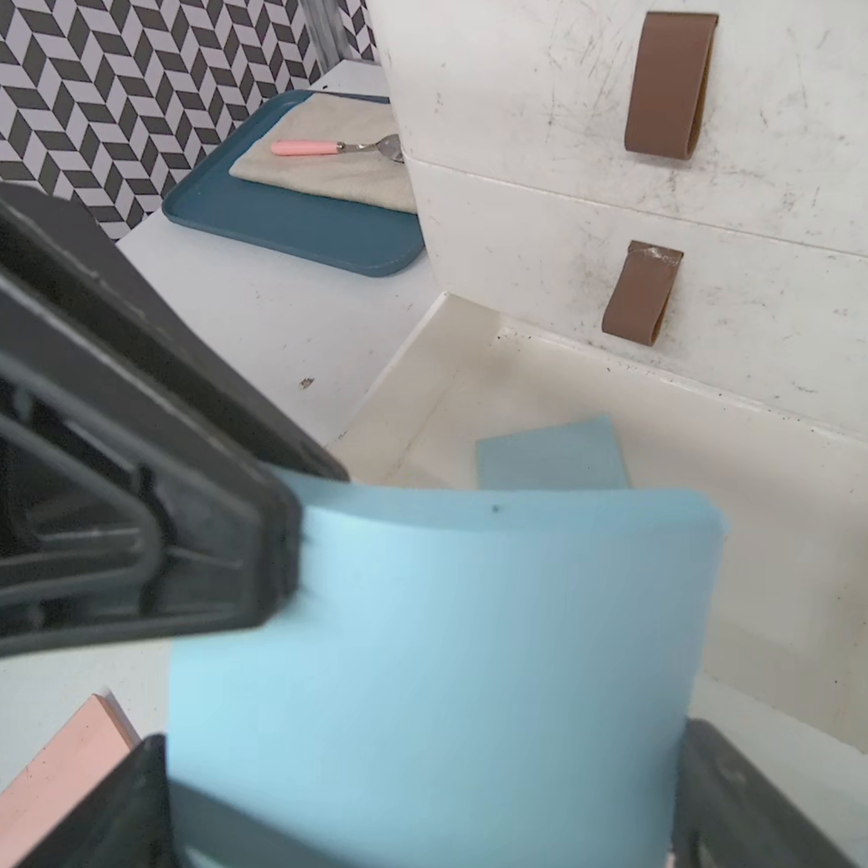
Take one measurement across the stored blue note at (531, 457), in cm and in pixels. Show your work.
Real size ≈ 7.8 cm
Opposite edges: (476, 461), (621, 452)
Apparent size = √((621 − 476)² + (461 − 452)²) = 145 px
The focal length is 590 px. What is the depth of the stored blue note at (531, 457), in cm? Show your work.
Depth = focal length × real size ÷ apparent size = 590 × 7.8 ÷ 145 = 31.7 cm
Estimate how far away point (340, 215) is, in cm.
50.9
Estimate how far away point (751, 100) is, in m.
0.165
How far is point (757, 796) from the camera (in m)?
0.072
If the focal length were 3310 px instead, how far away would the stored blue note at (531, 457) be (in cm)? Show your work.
Depth = focal length × real size ÷ apparent size = 3310 × 7.8 ÷ 145 = 178.1 cm
